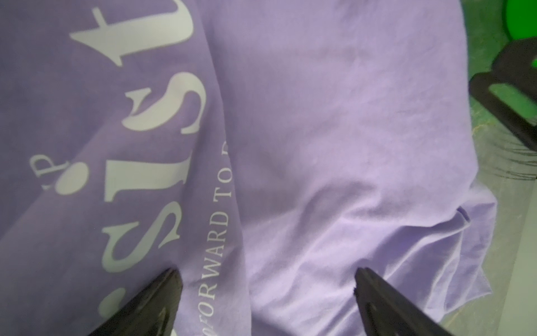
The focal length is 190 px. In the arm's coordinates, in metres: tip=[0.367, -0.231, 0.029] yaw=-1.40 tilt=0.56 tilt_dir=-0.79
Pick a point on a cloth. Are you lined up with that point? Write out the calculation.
Cloth: at (336, 184)
Spot straight below the gripper: (252, 255)
Error right in the image ≈ 0.057 m
Error up in the image ≈ 0.036 m
Image right, in the arm's axes = (cos(yaw), sin(yaw)) = (cos(-1.40), sin(-1.40)) = (0.170, -0.985)
Image up, in the arm's axes = (-sin(yaw), cos(yaw)) = (0.985, 0.170)
Move = error right * image right + error up * image up = 0.057 * (0.170, -0.985) + 0.036 * (0.985, 0.170) = (0.045, -0.050) m
New position = tip + move = (0.367, -0.231) + (0.045, -0.050) = (0.412, -0.281) m
Distance to move = sqrt(0.045^2 + (-0.050)^2) = 0.067 m
Lined up (within 0.02 m)? 0.067 >= 0.02, so no
